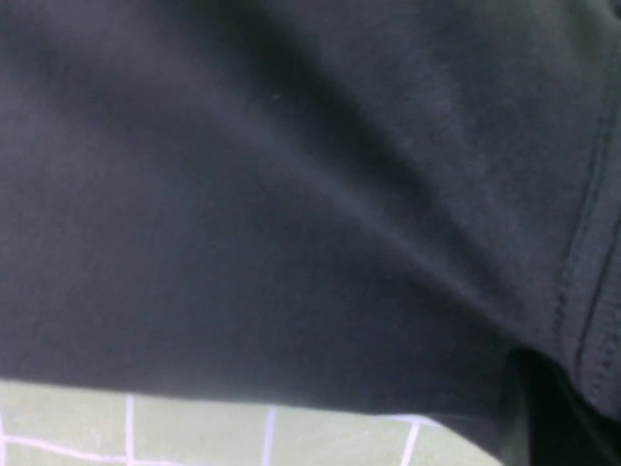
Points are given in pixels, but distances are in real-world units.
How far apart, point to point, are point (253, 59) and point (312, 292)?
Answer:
roughly 0.060m
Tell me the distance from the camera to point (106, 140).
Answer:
roughly 0.158m
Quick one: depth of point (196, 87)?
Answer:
roughly 0.148m
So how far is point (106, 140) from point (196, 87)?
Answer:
roughly 0.029m
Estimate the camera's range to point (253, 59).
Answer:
roughly 0.144m
